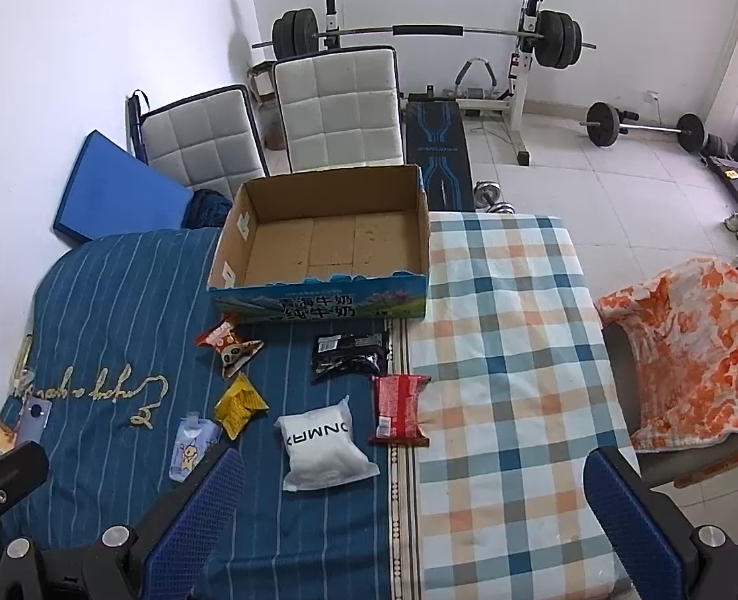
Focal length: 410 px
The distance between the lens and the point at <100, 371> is 0.41 m.
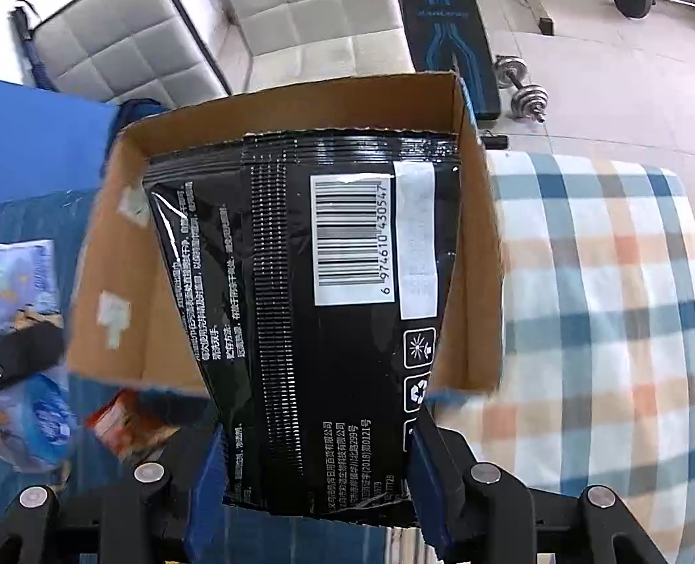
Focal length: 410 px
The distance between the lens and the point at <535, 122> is 1.10 m.
